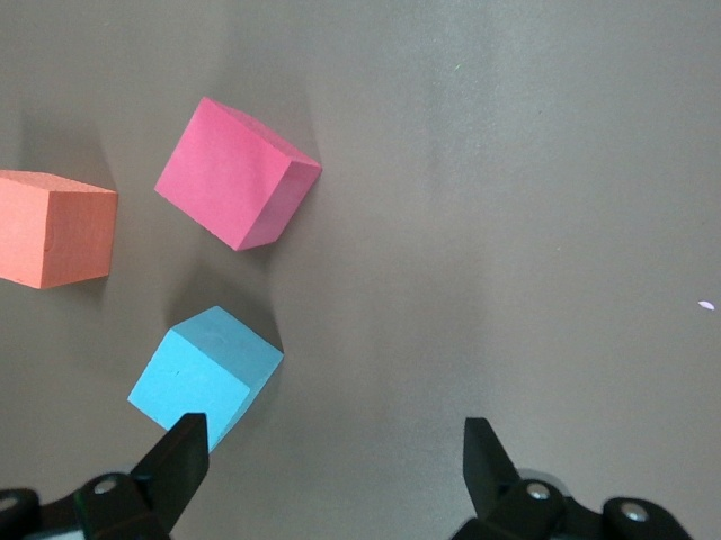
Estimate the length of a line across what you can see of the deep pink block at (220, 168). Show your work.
Real size: about 7.9 cm
Endpoints: (179, 141), (292, 215)
Apparent size = sqrt((292 - 179)^2 + (215 - 141)^2) = 135 px
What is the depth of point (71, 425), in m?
0.35
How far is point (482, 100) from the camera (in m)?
0.26
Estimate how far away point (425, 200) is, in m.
0.28
